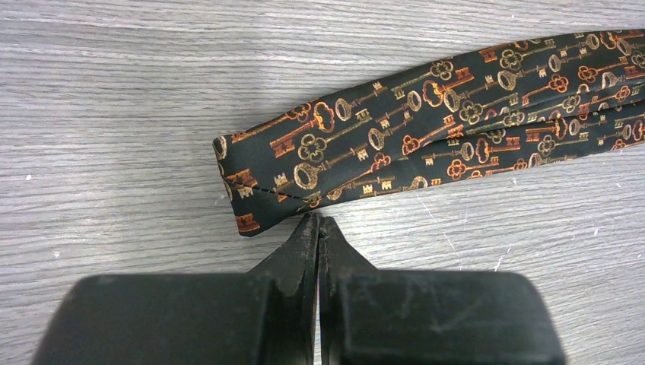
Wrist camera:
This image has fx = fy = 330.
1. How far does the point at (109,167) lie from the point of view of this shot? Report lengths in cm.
About 12.4 centimeters
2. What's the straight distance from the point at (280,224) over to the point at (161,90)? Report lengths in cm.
About 7.2 centimeters
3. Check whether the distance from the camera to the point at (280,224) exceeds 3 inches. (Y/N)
Y
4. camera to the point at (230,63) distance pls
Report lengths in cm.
About 13.1 centimeters
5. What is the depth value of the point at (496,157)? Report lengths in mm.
About 168 millimeters
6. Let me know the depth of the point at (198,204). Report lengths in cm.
About 13.5 centimeters
